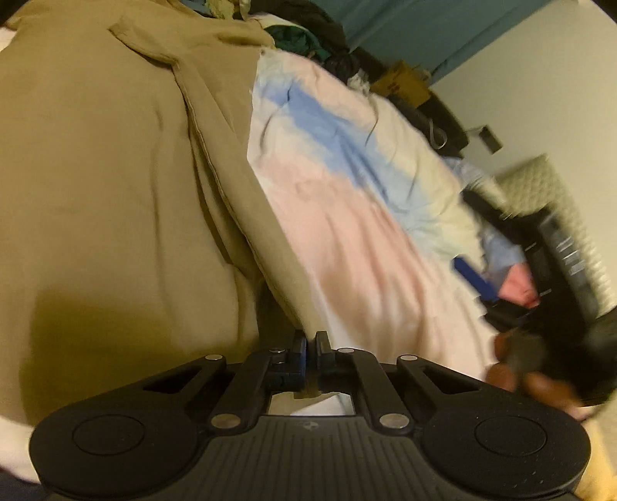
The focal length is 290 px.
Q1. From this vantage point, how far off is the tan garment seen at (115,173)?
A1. 7.1 in.

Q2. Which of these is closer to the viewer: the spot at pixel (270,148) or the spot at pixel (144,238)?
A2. The spot at pixel (144,238), I think.

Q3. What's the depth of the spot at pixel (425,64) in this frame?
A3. 59.2 in or so.

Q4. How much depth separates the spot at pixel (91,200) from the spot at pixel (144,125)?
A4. Something like 2.1 in.

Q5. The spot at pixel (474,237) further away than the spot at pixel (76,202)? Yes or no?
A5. yes

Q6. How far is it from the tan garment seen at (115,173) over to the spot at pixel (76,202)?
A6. My estimate is 1.7 in.

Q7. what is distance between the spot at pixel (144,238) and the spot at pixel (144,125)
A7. Somewhere around 4.8 in.

